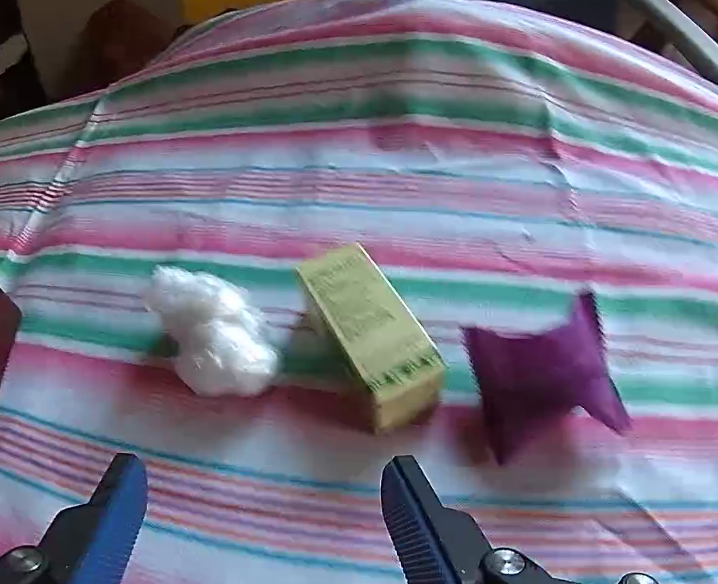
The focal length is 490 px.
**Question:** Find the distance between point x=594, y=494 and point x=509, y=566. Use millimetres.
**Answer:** Approx. 109 mm.

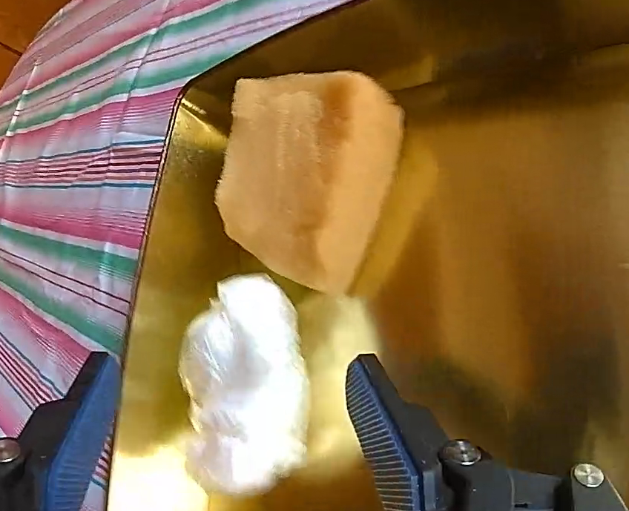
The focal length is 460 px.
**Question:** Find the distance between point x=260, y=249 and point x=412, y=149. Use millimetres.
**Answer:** Approx. 68 mm.

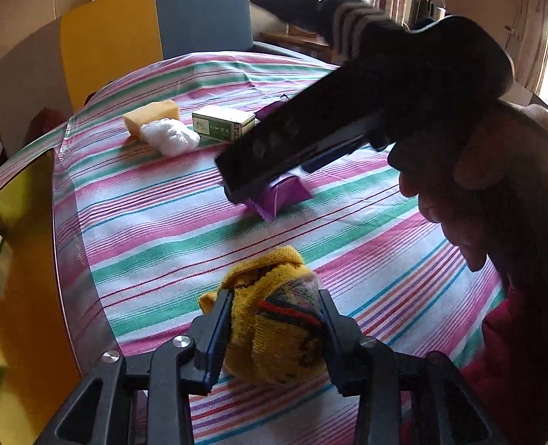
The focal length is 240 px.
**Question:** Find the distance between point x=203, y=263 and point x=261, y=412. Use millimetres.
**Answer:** Approx. 100 mm.

